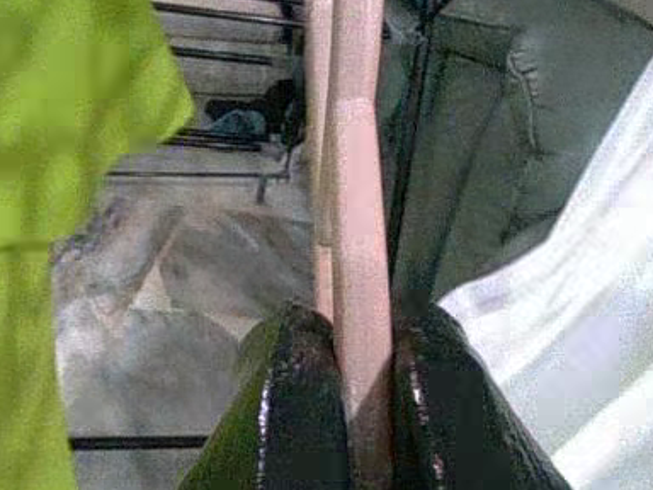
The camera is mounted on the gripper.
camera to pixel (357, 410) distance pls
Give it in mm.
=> 75 mm
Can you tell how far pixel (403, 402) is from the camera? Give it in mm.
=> 70 mm
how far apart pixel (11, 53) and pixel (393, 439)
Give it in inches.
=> 10.4 in
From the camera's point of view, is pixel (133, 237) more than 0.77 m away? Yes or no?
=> Yes
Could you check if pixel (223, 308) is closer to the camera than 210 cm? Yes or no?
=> Yes
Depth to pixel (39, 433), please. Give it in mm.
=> 382 mm
